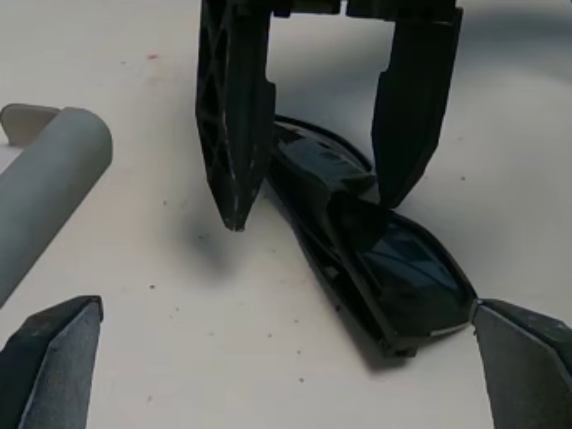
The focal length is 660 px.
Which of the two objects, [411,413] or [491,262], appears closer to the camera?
[411,413]

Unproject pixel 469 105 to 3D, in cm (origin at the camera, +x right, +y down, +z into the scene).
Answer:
(8.9, -5.3, 33.3)

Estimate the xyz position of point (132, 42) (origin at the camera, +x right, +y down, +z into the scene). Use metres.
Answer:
(-0.093, -0.104, 0.396)

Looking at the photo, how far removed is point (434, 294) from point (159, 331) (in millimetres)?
91

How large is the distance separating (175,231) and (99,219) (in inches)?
1.32

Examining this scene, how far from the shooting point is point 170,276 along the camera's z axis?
0.239 meters

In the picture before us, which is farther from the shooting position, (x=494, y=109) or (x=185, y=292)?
(x=494, y=109)

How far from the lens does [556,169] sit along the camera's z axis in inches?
11.47

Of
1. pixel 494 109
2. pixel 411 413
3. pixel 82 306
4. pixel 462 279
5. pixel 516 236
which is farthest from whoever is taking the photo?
pixel 494 109

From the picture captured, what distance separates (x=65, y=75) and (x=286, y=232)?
0.603 ft

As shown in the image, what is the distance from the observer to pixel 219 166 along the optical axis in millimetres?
208

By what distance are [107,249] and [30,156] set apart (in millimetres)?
50

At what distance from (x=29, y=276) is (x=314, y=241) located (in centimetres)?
10.7

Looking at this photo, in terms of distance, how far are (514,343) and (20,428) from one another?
0.073 meters

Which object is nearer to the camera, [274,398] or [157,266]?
[274,398]

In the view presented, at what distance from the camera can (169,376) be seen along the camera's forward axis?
0.203 metres

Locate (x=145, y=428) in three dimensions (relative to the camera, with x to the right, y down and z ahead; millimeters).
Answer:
(-42, 63, 188)

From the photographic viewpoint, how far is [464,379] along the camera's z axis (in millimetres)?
205

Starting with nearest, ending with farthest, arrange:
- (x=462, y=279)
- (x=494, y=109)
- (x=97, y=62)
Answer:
1. (x=462, y=279)
2. (x=494, y=109)
3. (x=97, y=62)

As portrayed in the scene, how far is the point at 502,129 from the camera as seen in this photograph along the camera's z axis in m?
0.317

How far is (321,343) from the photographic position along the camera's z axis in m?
0.215

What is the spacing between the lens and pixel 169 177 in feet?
0.943

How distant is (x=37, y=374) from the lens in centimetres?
8.8
